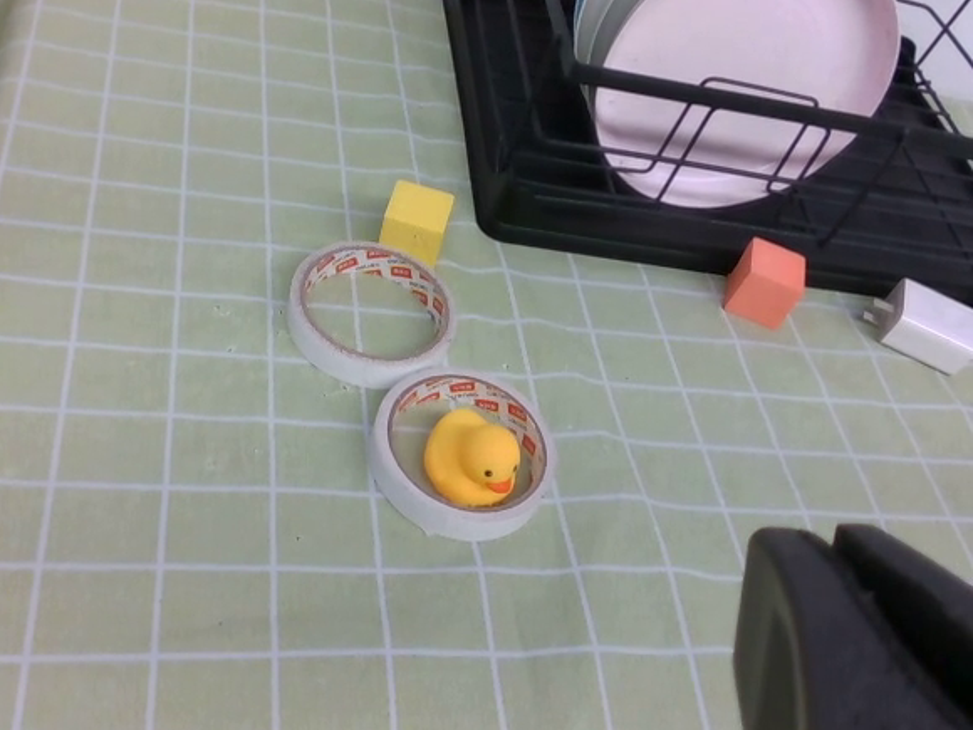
Operator: Looking through the camera, how would the rack located at x=881, y=215 have to move, left/right, up/down and forward/back, to end up at the rubber duck located at x=472, y=453?
Robot: 11.9 in left / 5.7 in down / 9.8 in back
Operator: What vertical direction in the picture is the rubber duck from the orange cube located at x=765, y=286, up or down?
Robot: Down
Operator: Across the image, toward the plate located at x=789, y=12, which way does the rubber duck need to go? Left or right?
Robot: Right
Operator: Is the orange cube located at x=765, y=286 broader than 0.74 in? Answer yes or no.
Robot: Yes
